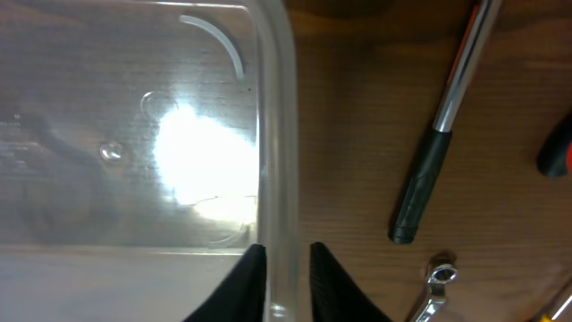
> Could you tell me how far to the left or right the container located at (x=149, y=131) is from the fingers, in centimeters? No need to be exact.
Left by 8 cm.
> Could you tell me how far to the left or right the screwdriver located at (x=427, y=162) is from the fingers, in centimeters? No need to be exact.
Right by 8 cm.
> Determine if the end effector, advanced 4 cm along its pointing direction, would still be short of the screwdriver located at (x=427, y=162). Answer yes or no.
Yes.
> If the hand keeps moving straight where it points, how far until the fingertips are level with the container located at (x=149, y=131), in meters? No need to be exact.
0.08 m.
